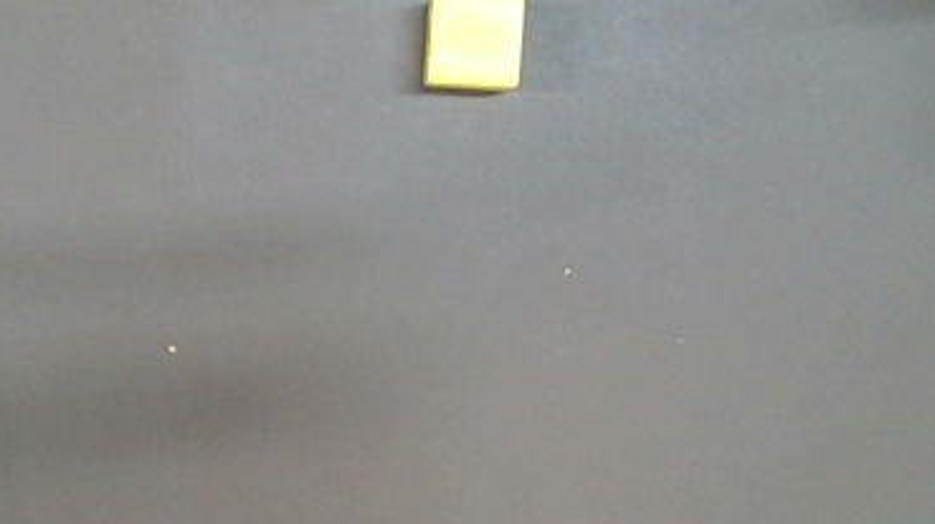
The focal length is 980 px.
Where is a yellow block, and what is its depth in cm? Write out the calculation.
Location: (472, 41)
Endpoints: (426, 38), (520, 43)
Size in pixels = √((520 − 426)² + (43 − 38)²) = 94 px
Physical size ≈ 5.0 cm
Distance from the camera = focal length × physical size ÷ size in pixels = 980 × 5.0 ÷ 94 = 52.1 cm
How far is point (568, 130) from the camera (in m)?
0.58
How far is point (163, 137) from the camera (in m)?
0.59
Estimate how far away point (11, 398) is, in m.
0.62
